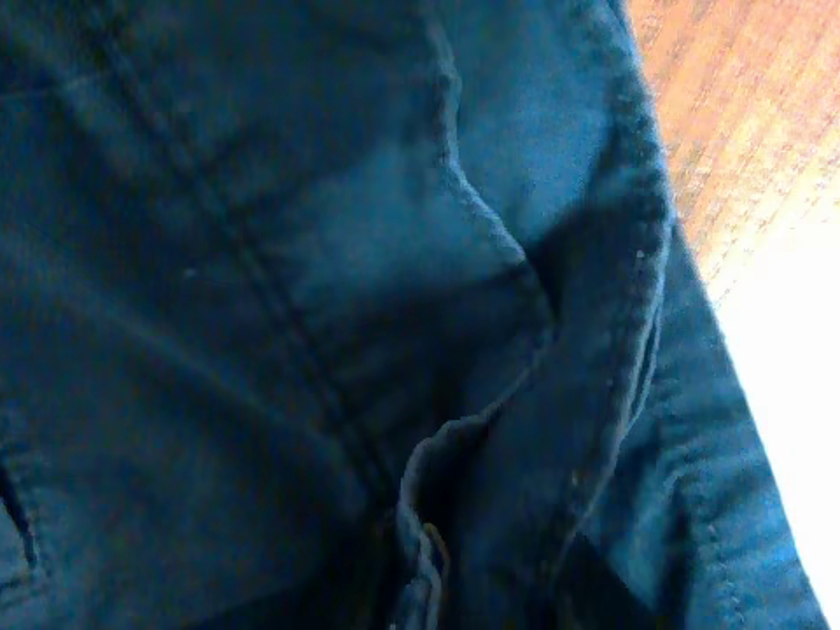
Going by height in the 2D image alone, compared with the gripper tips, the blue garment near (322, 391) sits higher.
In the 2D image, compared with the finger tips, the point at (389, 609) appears lower.
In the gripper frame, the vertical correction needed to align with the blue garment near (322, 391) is 1.6 cm up.
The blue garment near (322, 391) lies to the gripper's left.
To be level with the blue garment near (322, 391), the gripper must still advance 1.3 cm.
